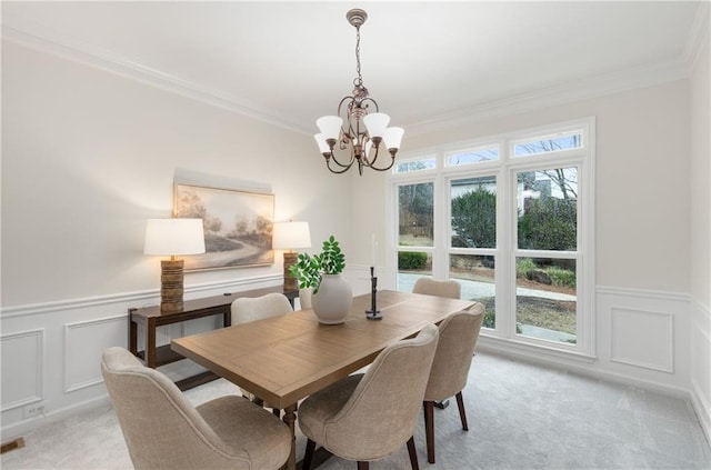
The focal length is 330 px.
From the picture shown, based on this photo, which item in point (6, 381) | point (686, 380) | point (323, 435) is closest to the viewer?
point (323, 435)

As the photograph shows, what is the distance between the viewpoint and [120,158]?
8.82 ft

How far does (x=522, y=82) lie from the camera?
123 inches

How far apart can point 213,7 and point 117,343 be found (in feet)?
8.62

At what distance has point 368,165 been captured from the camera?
7.50 feet

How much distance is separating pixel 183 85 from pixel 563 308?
4.27 meters

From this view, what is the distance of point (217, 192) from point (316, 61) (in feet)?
5.14

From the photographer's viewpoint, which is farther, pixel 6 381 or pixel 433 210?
pixel 433 210

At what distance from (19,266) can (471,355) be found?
3.07 meters

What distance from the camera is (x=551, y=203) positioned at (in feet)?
11.1

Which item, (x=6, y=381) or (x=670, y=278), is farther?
(x=670, y=278)

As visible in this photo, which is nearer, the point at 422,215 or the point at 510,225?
the point at 510,225

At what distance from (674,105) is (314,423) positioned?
145 inches

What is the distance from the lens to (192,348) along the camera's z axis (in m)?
1.66

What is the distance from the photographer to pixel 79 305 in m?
2.48

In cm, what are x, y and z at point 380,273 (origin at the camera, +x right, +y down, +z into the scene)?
(35, 55, 461)

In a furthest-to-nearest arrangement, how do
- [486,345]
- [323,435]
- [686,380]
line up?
[486,345] > [686,380] > [323,435]

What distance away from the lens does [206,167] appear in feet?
10.6

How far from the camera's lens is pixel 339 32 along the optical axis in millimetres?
2287

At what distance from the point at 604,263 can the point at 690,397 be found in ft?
3.86

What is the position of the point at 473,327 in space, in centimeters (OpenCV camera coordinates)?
(69, 54, 191)

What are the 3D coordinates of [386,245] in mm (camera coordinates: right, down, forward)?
(424, 139, 4555)

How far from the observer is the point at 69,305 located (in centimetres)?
244
